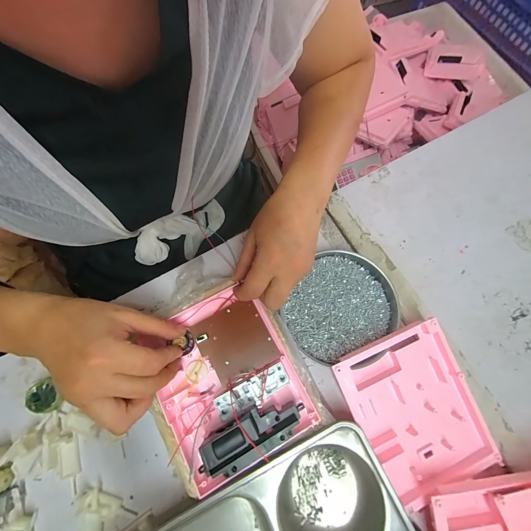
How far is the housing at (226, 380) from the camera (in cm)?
25.6
